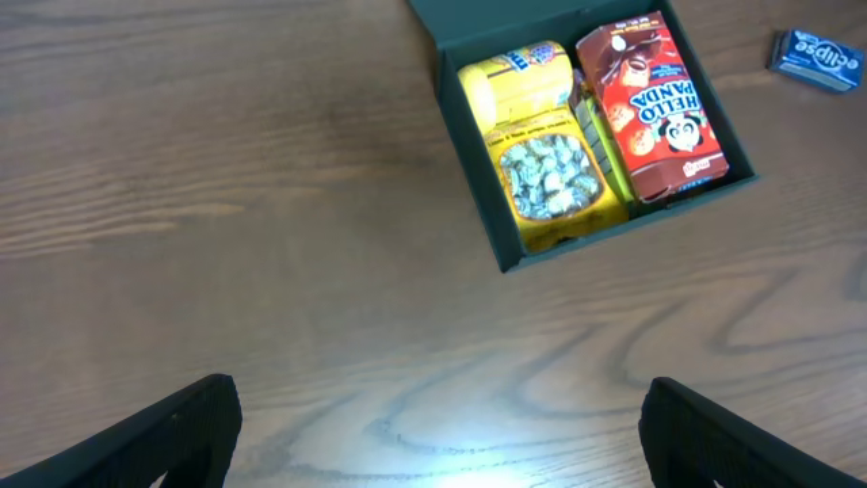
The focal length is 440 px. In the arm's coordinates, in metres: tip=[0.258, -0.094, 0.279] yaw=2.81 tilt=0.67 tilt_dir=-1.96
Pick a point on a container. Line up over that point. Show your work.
Container: pixel (472, 161)
Going straight down, the gripper lands at: (420, 355)
Offset right in the picture ≈ 0.042 m
Offset up in the picture ≈ 0.163 m
Picture right, in the arm's axes = (cos(yaw), sin(yaw)) = (cos(2.81), sin(2.81)) = (-0.946, 0.326)
Picture up, in the arm's axes = (-sin(yaw), cos(yaw)) = (-0.326, -0.946)
Move = offset right × picture right + offset up × picture up = 0.042 × (-0.946, 0.326) + 0.163 × (-0.326, -0.946) = (-0.093, -0.141) m
New position = tip + move = (0.258, -0.094) + (-0.093, -0.141) = (0.165, -0.235) m
Length of the move = √((-0.093)² + (-0.141)²) = 0.169 m
Lined up before the move (within 0.02 m)? 0.169 ≥ 0.02, so no
